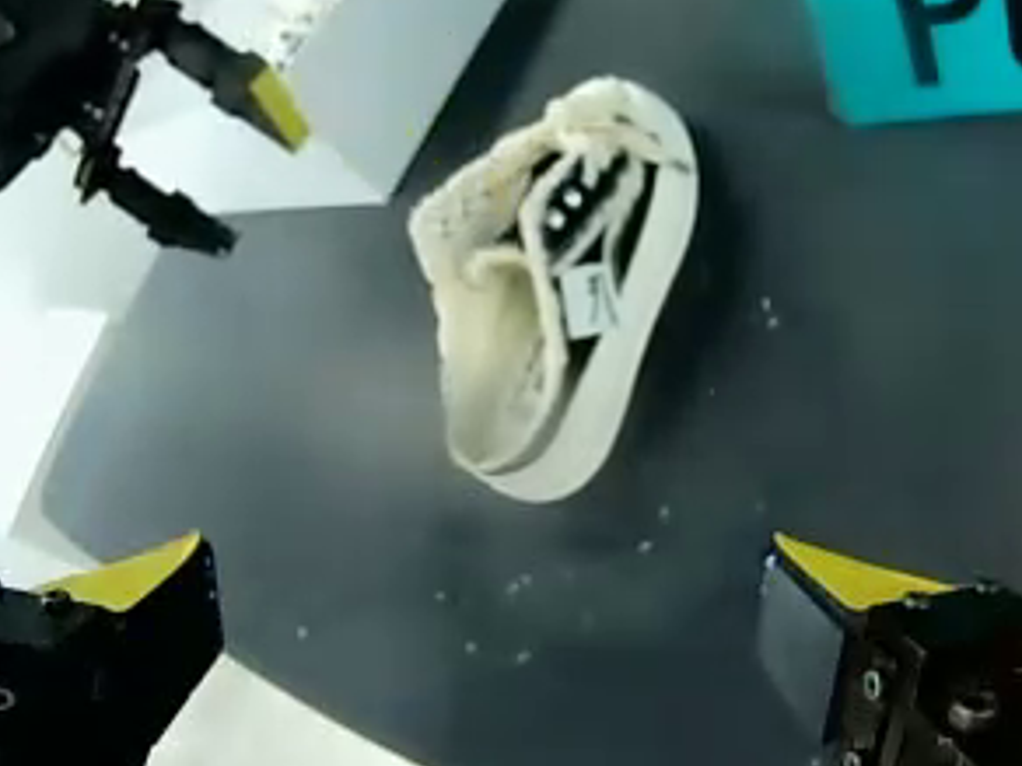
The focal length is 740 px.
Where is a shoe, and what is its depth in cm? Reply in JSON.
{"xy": [547, 250], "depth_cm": 34.6}
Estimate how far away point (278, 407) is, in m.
0.539
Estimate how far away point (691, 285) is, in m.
0.392
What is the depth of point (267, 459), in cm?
51.2
